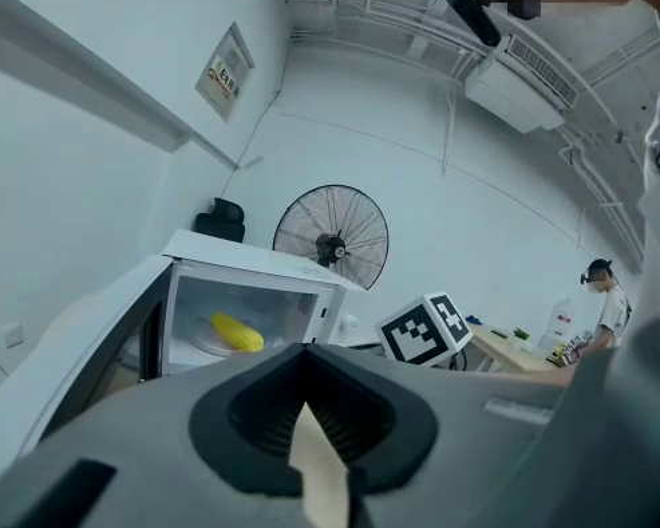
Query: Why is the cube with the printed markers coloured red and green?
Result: The cube is not red and green; it is white with black marker patterns.
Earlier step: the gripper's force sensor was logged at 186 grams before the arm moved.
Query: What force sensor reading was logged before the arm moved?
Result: 186 grams
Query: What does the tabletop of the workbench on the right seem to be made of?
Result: Light-coloured wood
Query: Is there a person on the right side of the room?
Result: Yes, a person wearing a cap is on the right side of the room.
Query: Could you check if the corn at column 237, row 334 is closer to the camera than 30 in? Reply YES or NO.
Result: YES
